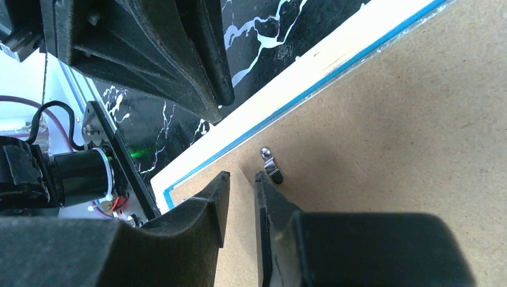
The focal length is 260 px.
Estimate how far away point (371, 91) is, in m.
0.108
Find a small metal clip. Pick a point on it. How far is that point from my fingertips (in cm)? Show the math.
Where the fingertips would meet: pixel (240, 176), depth ≈ 14.9 cm
Small metal clip: pixel (277, 176), depth ≈ 14.5 cm
Ahead = object depth - fingertip depth = 14.5 - 14.9 = -0.4 cm
Right of the fingertips ≈ 2.1 cm
Down from the fingertips ≈ -0.1 cm
Distance = √(ahead² + right² + down²) = √((-0.4)² + 2.1² + (-0.1)²) = 2.1 cm
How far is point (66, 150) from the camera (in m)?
0.421
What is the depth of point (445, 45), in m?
0.091
